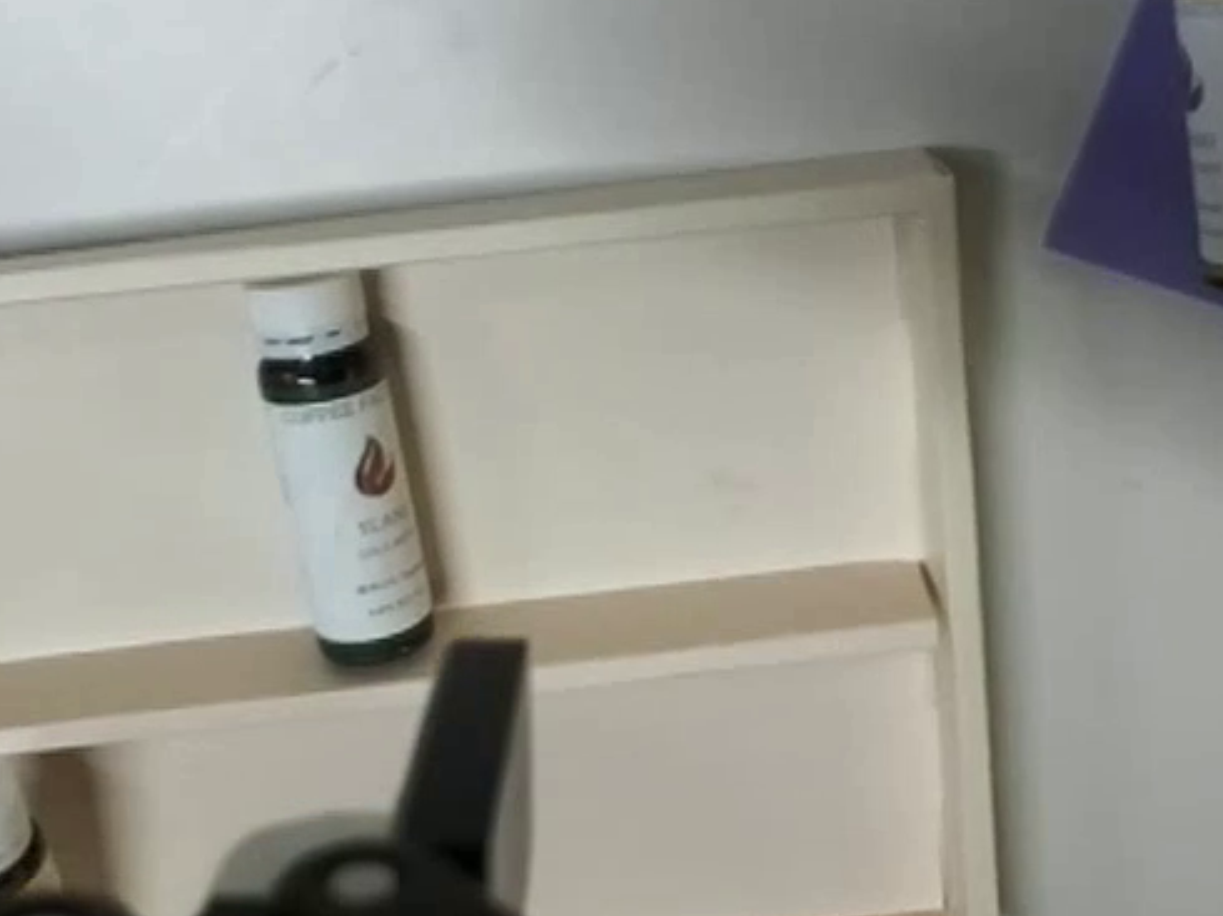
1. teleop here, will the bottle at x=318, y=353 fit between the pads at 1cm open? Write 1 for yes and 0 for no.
0
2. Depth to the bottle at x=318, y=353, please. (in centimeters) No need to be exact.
Approx. 34cm.
